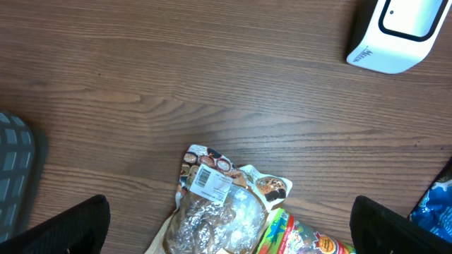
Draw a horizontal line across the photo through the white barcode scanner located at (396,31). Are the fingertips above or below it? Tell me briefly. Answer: The fingertips appear below the white barcode scanner located at (396,31) in the photo.
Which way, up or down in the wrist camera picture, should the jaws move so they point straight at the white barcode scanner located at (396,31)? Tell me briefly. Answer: Up, in the image.
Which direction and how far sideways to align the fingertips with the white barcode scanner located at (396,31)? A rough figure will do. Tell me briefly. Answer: Roughly 22 centimeters right.
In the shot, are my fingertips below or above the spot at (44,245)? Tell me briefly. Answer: The fingertips appear above the spot at (44,245) in the shot.
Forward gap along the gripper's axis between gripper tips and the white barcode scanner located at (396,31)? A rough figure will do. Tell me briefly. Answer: 25 centimeters.
